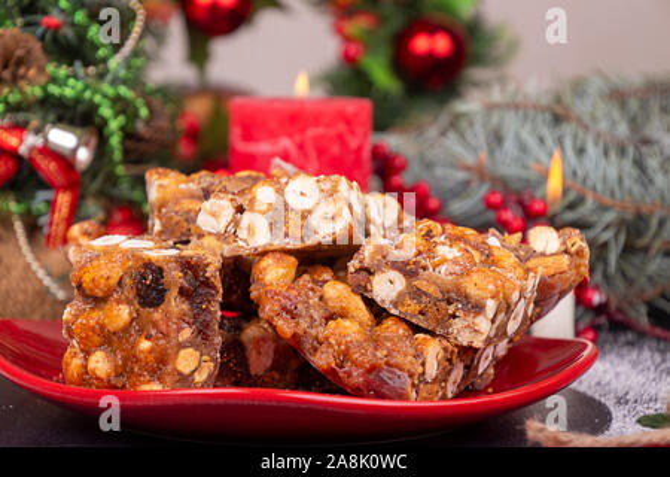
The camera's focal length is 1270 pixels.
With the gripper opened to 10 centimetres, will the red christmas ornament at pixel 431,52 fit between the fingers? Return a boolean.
true
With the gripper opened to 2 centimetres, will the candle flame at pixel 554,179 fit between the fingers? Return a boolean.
true
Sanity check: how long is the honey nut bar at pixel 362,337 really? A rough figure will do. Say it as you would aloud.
ten centimetres
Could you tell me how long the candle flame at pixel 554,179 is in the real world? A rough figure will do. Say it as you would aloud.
three centimetres
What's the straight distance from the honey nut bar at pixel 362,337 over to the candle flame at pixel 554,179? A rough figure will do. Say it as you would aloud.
seventeen centimetres
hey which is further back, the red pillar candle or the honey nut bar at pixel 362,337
the red pillar candle
